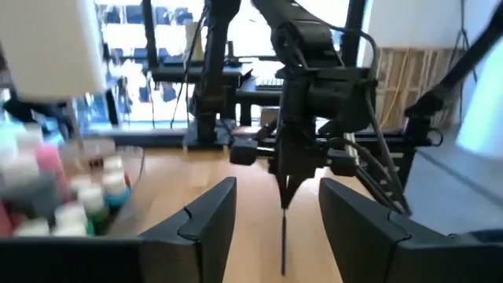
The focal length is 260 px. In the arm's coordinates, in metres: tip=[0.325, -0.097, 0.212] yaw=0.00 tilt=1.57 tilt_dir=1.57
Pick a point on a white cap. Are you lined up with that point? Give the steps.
White cap: at (34, 227)
Going straight down, the gripper lands: below the picture
Offset right in the picture ≈ -0.226 m
Offset up in the picture ≈ 0.115 m
Picture right, in the arm's axes = (cos(yaw), sin(yaw)) = (cos(0.00), sin(0.00)) = (1.000, 0.000)
Picture up, in the arm's axes = (-sin(yaw), cos(yaw)) = (0.000, 1.000)
Move = offset right × picture right + offset up × picture up = -0.226 × (1.000, 0.000) + 0.115 × (0.000, 1.000) = (-0.226, 0.115) m
Goal = tip + move = (0.325, -0.097) + (-0.226, 0.115) = (0.099, 0.018) m
Length of the move = √((-0.226)² + 0.115²) = 0.254 m
Lined up (within 0.02 m)? 0.254 ≥ 0.02, so no
